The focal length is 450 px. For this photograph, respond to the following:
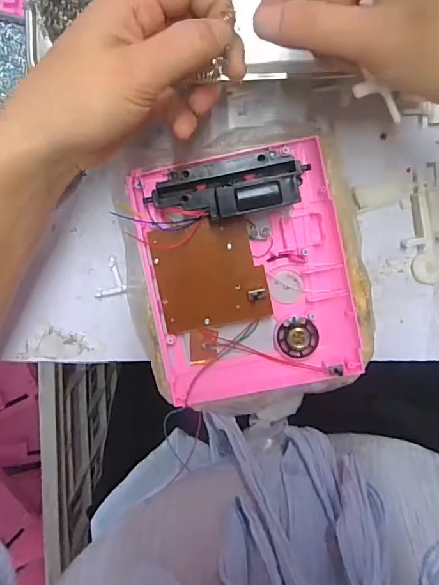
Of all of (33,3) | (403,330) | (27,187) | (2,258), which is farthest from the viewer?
(403,330)

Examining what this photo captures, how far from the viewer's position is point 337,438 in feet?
1.09

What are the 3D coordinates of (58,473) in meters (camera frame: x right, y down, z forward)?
(-0.238, 0.256, 0.703)

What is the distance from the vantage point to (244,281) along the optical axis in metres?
0.31

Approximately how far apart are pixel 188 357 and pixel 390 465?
145 mm

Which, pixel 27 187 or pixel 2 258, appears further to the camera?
pixel 2 258

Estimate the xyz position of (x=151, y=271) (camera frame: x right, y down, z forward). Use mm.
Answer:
(-47, -17, 309)

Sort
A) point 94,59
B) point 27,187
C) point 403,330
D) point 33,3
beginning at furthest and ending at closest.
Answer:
point 403,330 > point 33,3 > point 27,187 > point 94,59

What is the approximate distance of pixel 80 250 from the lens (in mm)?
345

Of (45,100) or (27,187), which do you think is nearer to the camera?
(45,100)

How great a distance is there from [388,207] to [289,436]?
0.18 m

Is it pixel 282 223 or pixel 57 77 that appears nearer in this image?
pixel 57 77

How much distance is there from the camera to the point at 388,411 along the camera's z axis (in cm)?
41.8

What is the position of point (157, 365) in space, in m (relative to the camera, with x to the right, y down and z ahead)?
(-0.044, 0.047, 0.322)

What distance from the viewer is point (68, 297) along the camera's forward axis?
0.36m

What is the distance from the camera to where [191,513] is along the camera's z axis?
0.29 metres

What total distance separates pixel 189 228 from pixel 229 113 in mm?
98

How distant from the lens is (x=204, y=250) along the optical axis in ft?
1.00

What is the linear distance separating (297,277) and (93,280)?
0.16m

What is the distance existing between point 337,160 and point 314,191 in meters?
0.03

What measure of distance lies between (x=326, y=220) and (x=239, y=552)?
200 millimetres

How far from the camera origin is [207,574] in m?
0.26

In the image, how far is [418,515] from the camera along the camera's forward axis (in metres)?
0.28
